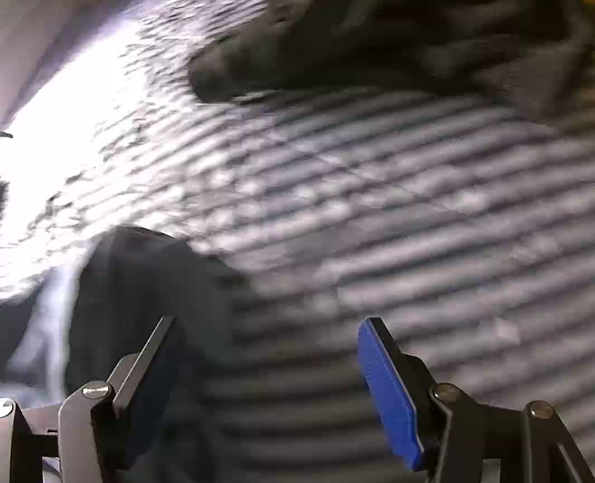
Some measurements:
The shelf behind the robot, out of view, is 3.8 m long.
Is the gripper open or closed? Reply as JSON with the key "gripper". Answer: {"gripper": "open"}
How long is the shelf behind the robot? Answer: 3.8 m
How distant is pixel (215, 355) from pixel (527, 92) (m)? Answer in JSON. Answer: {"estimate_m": 0.288}
Report the point-to-point distance between pixel (233, 380) and the dark grey garment seen at (390, 20). Use m. Answer in JSON. Answer: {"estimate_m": 0.289}
the depth at pixel (527, 92) (m)? Answer in JSON. Answer: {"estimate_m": 0.193}
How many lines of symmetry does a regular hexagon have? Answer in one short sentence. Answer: A regular hexagon has six lines of symmetry.
what depth is the dark grey garment seen at (390, 20) at
Use m. Answer in JSON. Answer: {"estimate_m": 0.227}
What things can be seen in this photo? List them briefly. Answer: Gripper fingers, dark crumpled fabric, a ridged grey surface
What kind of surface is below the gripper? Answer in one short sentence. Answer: It is a grey surface with a pattern of ridges or stripes.
